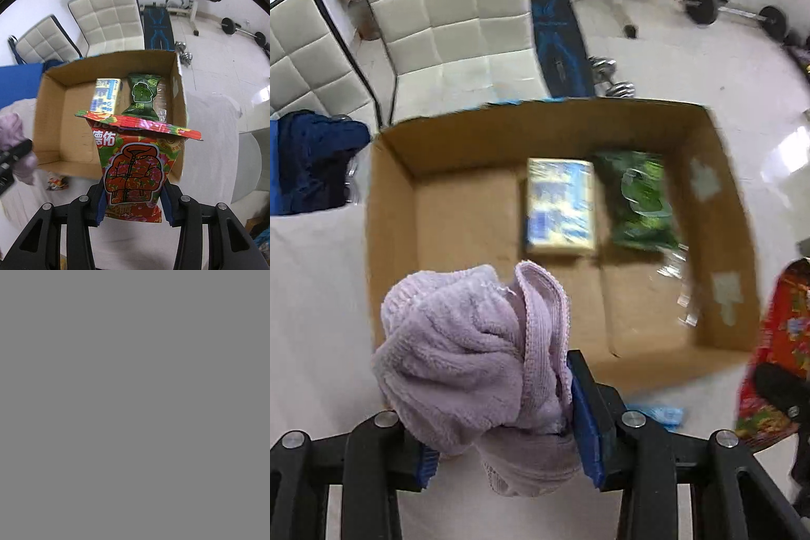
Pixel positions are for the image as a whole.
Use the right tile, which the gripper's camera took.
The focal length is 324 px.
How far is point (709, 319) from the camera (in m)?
0.300
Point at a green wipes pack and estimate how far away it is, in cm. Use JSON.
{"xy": [641, 200], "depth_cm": 29.8}
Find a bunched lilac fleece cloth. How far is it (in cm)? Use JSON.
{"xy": [472, 353], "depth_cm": 8.5}
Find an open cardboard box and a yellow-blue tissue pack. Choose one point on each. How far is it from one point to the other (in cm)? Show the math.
Open cardboard box: at (395, 211), depth ≈ 30.0 cm
Yellow-blue tissue pack: at (559, 202), depth ≈ 30.1 cm
Gap in the image plane ≈ 15.9 cm
Depth gap = 30.1 - 30.0 = 0.1 cm
Total distance = √(gap in the image plane² + depth gap²) = √(15.9² + 0.1²) = 15.9 cm
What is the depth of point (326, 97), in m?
0.663
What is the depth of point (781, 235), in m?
0.330
